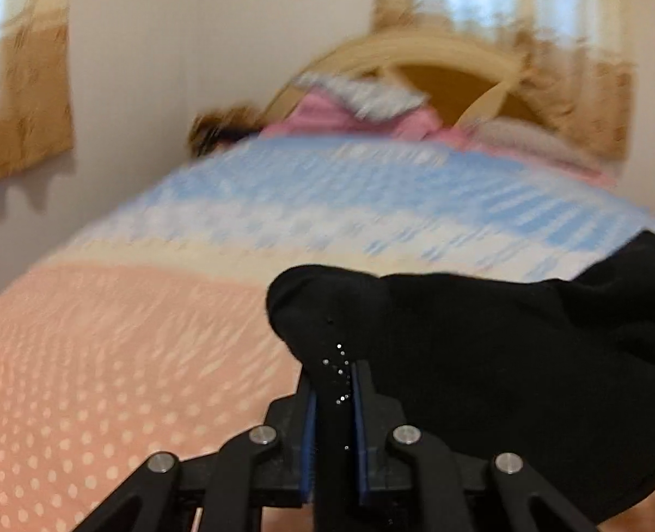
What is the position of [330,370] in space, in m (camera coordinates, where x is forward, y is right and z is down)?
(0.124, 0.001, 0.040)

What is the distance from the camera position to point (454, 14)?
1.248 meters

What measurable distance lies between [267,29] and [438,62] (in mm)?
923

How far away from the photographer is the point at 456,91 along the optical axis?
4.637 ft

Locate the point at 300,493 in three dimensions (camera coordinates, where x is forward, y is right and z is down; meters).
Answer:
(0.064, -0.007, 0.052)

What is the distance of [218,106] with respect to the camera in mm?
1715

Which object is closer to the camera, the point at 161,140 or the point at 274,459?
the point at 274,459

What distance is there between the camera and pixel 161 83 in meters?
1.425

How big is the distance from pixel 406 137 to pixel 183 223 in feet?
3.146

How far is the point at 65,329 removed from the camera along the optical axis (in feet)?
0.893

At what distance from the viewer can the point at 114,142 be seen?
1.231 meters

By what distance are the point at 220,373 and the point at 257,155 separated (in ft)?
2.522

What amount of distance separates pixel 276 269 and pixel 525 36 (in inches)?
70.15

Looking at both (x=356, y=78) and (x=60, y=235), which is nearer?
(x=60, y=235)

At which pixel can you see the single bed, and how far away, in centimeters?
[100, 350], 25.3 centimeters

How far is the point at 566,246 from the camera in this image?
0.468 metres

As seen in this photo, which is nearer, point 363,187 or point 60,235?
point 363,187

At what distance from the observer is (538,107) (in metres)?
1.316
